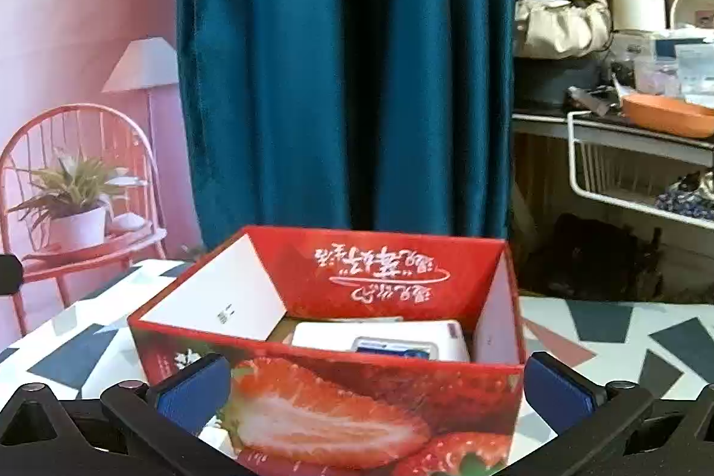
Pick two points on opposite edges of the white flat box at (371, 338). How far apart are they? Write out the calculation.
Actual size ≈ 17.9 cm
Edge pixels: (292, 336), (463, 341)
Apparent size = √((463 - 292)² + (341 - 336)²) = 171 px
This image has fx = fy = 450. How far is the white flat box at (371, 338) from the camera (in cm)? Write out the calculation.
Depth = focal length × actual size / apparent size = 450 × 17.9 / 171 = 47.1 cm
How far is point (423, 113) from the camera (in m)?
0.562
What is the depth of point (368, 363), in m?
0.282
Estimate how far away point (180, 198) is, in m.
1.052
